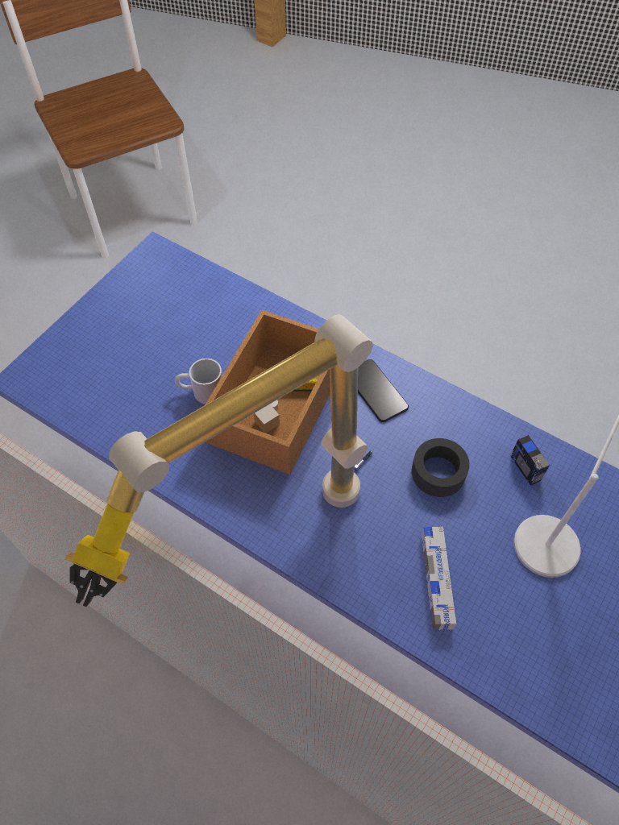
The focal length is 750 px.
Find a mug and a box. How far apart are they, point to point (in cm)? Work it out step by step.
Mug: pixel (201, 375), depth ≈ 170.1 cm
Box: pixel (529, 460), depth ≈ 154.1 cm
Difference in the image plane ≈ 72.2 cm
Depth difference = 170.1 − 154.1 = 16.0 cm
Distance = √(difference in the image plane² + depth difference²) = √(72.2² + 16.0²) = 74.0 cm
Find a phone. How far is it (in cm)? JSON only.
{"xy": [379, 392], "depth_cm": 169.6}
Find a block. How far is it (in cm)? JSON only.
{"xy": [267, 418], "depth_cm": 161.9}
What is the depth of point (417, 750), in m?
1.077
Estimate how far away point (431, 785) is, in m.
1.215
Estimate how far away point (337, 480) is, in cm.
148.8
